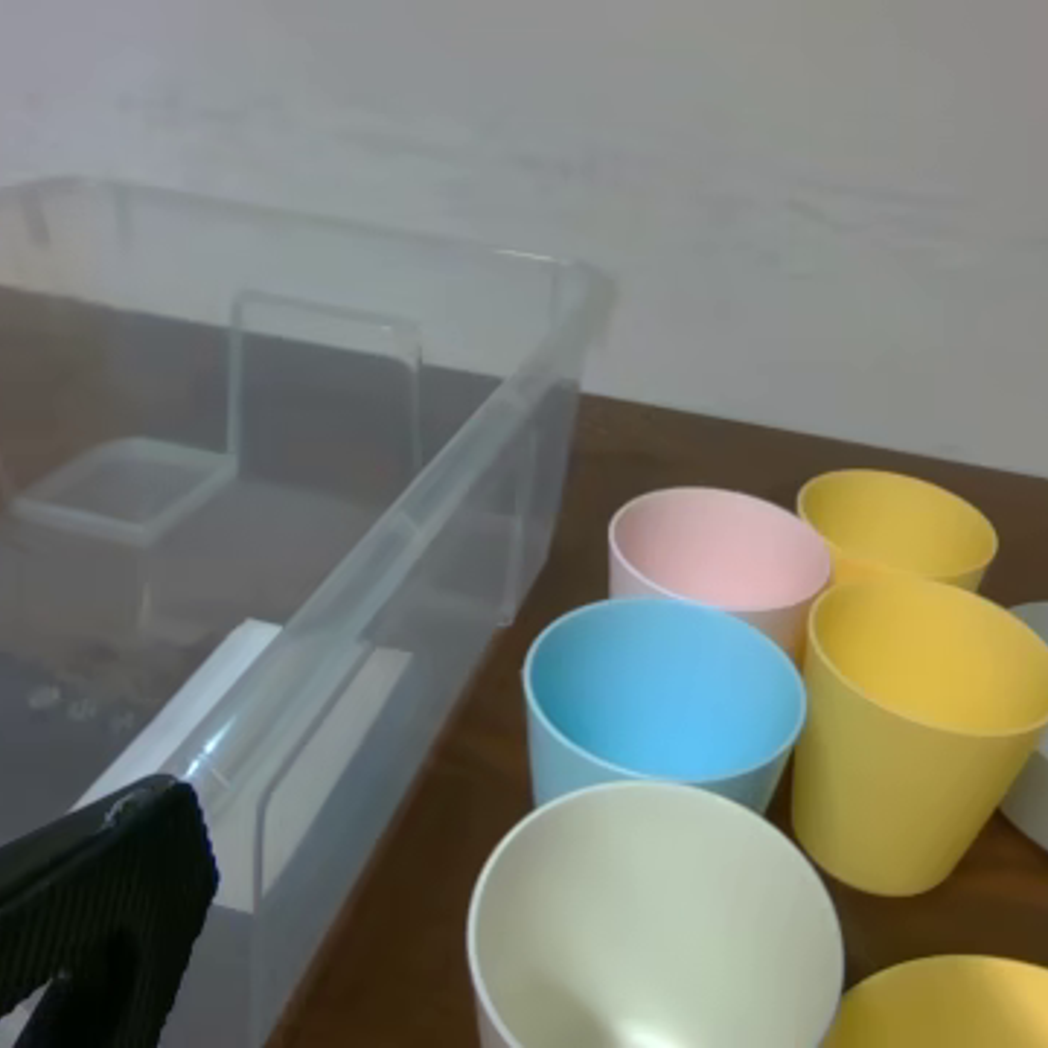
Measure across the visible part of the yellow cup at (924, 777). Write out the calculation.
Physical size: about 9.9 cm
Opposite edges: (913, 892), (944, 585)
Size in pixels = sqrt((944 - 913)^2 + (892 - 585)^2) = 309 px
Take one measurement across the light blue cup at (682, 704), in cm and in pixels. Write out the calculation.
Physical size: about 7.7 cm
Opposite edges: (526, 698), (806, 709)
Size in pixels = sqrt((806 - 526)^2 + (709 - 698)^2) = 280 px
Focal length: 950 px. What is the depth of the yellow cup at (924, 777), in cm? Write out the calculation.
Distance = focal length * physical size / size in pixels = 950 * 9.9 / 309 = 30.4 cm
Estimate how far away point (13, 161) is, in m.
0.62
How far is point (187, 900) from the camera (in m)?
0.09
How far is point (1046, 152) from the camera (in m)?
0.51
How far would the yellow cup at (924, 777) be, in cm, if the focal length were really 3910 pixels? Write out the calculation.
Distance = focal length * physical size / size in pixels = 3910 * 9.9 / 309 = 125.3 cm
